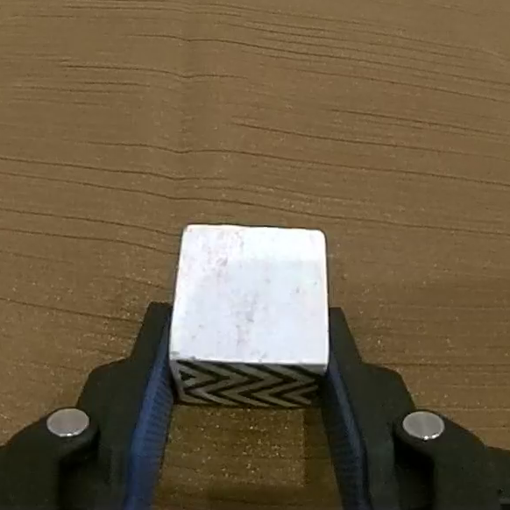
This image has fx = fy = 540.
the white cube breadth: 1.2 in
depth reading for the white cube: 4.2 in
